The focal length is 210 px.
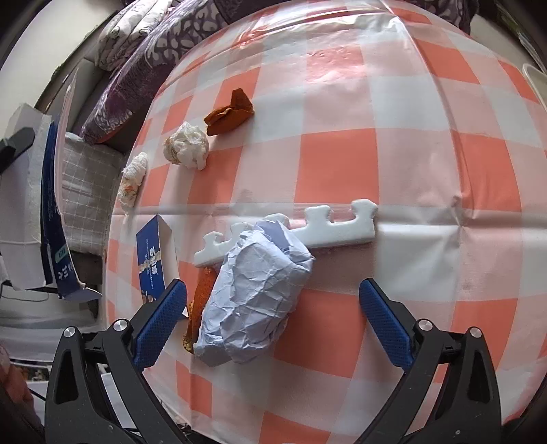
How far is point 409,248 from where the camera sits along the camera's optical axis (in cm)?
10.1

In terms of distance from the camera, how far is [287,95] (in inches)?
6.47

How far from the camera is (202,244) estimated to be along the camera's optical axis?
0.176 meters

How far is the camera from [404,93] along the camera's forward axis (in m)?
0.113

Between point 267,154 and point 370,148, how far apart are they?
80mm

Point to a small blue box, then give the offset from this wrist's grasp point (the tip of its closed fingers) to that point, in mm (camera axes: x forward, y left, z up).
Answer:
(154, 263), offset (50, 117, -3)

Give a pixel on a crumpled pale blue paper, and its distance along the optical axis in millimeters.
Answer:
(253, 294), 88 millimeters

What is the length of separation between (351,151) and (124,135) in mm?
1172

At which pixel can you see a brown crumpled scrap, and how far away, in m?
[231,113], 0.172 m

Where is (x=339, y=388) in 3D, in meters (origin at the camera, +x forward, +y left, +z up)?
(0.099, -0.042, -0.106)

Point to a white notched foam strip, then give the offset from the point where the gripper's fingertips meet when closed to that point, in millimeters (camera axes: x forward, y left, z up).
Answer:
[325,232], offset (-15, -27, 31)

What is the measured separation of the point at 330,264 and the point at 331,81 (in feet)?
0.486

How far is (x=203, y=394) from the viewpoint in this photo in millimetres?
146

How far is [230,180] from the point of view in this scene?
6.87 inches

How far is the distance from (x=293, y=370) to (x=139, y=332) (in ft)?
0.337

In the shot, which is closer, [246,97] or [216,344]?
[216,344]

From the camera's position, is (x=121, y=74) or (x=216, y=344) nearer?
(x=216, y=344)

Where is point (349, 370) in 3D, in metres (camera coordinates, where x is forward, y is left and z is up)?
(0.100, -0.047, -0.091)

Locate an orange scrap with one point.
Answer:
(202, 301)

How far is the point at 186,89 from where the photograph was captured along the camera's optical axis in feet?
0.841

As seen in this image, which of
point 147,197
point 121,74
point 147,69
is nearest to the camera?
point 147,197

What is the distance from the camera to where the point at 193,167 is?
203mm
